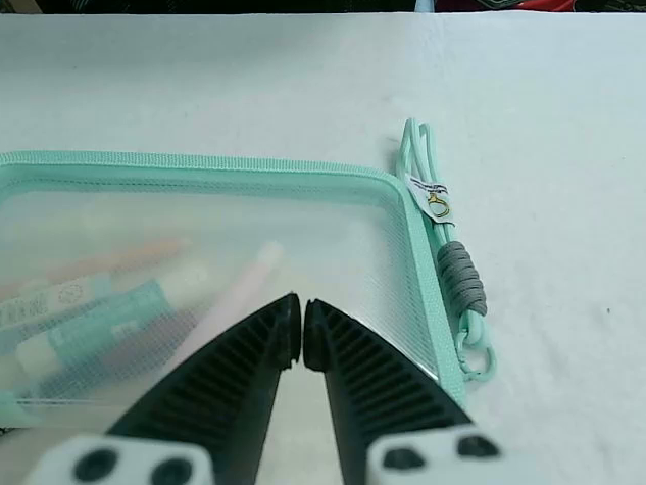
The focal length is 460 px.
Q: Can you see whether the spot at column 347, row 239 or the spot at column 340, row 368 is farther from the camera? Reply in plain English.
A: Measured from the camera, the farther of the spot at column 347, row 239 and the spot at column 340, row 368 is the spot at column 347, row 239.
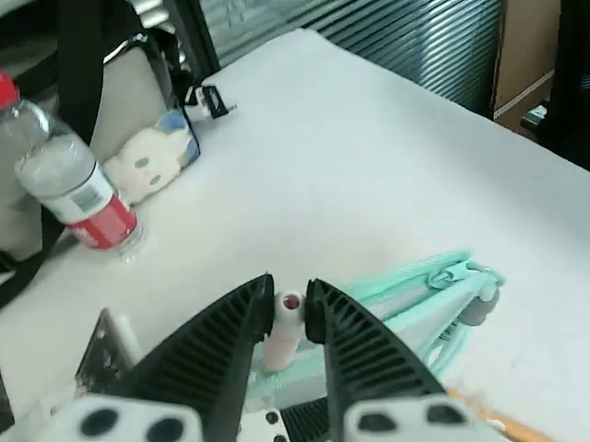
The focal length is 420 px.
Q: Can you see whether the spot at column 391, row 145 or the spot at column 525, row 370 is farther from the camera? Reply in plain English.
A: Measured from the camera, the farther of the spot at column 391, row 145 and the spot at column 525, row 370 is the spot at column 391, row 145.
